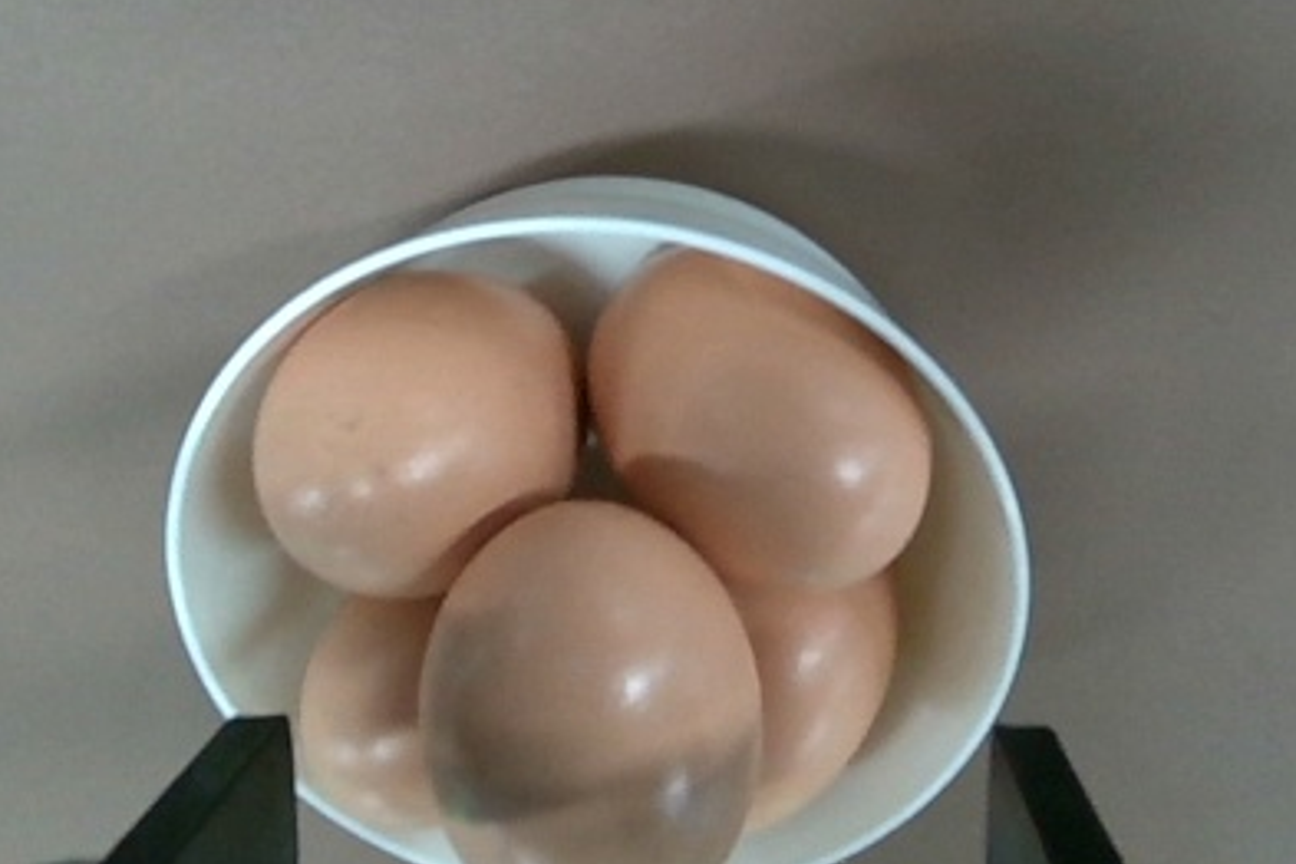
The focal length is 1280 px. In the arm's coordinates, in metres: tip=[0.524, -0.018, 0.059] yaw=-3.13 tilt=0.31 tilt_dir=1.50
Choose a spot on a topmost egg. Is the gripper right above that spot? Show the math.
Topmost egg: pixel (595, 717)
Going straight down, the gripper lands at: (652, 759)
Error right in the image: about -0.006 m
Error up in the image: about 0.014 m
Image right, in the arm's axes = (cos(yaw), sin(yaw)) = (cos(-3.13), sin(-3.13)) = (-1.000, -0.012)
Image up, in the arm's axes = (-sin(yaw), cos(yaw)) = (0.012, -1.000)
Move = error right * image right + error up * image up = -0.006 * (-1.000, -0.012) + 0.014 * (0.012, -1.000) = (0.006, -0.014) m
Goal = tip + move = (0.524, -0.018) + (0.006, -0.014) = (0.530, -0.032) m
Length of the move = sqrt(0.006^2 + (-0.014)^2) = 0.015 m
Lined up (within 0.02 m)? 0.015 < 0.02, so yes
